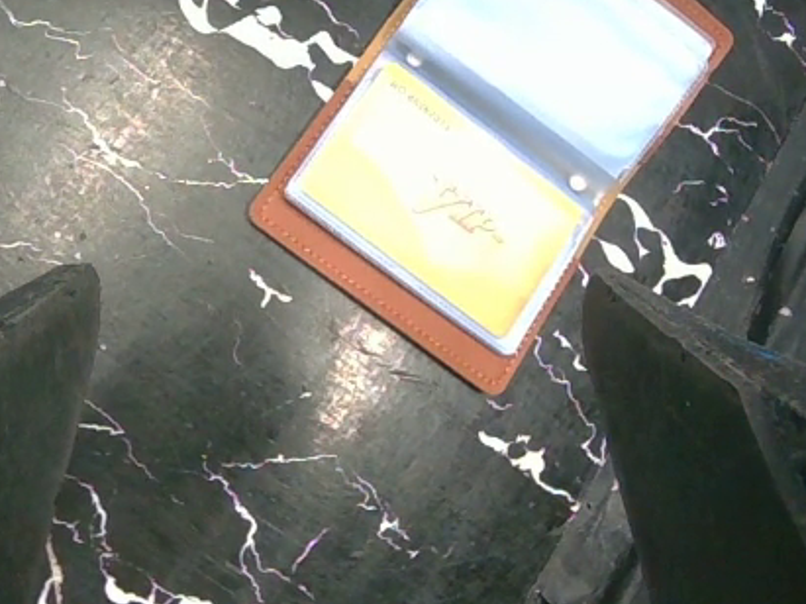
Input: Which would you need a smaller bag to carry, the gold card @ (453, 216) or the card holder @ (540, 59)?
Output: the gold card
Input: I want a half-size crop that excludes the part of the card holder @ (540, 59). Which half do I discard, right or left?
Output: right
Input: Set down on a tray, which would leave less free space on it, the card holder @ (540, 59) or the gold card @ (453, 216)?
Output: the card holder
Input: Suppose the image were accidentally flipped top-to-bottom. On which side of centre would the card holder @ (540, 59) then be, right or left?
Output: right
